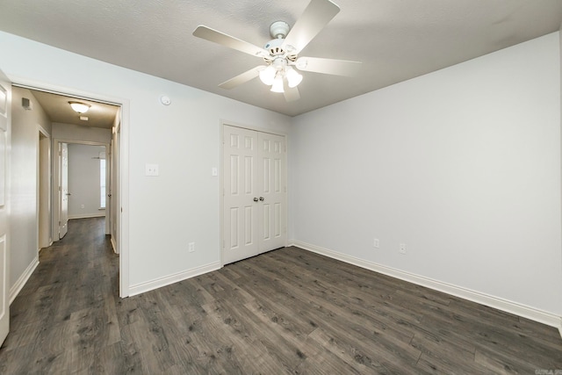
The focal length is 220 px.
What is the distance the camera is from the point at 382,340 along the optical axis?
65.9 inches

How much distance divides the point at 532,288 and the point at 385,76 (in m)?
2.43

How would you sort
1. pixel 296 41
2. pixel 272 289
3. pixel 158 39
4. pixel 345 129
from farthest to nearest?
pixel 345 129, pixel 272 289, pixel 158 39, pixel 296 41

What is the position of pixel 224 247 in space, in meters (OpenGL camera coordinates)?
(-0.81, -0.85, -3.15)

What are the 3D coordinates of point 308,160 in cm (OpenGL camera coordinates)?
(48, 47, -383)

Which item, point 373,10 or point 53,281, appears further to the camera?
point 53,281

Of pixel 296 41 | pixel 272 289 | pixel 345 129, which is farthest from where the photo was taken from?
pixel 345 129

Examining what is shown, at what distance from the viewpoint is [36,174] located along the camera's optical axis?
3.15 m

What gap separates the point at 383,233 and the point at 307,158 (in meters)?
1.70

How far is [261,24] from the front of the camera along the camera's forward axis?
1.65 meters

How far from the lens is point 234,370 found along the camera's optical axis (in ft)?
4.65

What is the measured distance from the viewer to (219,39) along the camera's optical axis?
52.6 inches

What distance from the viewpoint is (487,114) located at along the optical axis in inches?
83.5

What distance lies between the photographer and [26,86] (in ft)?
6.18

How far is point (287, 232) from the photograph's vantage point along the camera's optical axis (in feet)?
13.3

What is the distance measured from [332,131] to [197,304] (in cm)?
289

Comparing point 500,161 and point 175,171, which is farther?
point 175,171

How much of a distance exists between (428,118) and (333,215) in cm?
177

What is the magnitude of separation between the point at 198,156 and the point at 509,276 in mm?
3490

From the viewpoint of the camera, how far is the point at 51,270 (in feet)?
9.85

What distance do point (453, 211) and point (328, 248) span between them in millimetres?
1746

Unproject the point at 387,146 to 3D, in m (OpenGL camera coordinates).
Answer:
(1.36, 0.53, -2.83)
